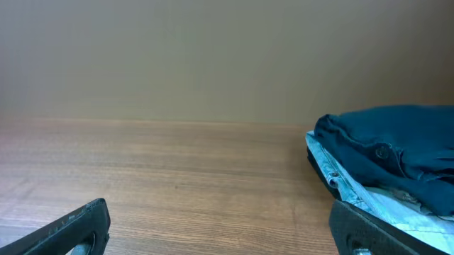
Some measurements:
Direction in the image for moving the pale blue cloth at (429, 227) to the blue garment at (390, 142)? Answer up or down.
up

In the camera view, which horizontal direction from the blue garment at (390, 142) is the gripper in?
left

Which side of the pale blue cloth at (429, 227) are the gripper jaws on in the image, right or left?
left

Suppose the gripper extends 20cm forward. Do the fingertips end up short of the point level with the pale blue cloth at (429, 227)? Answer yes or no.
no

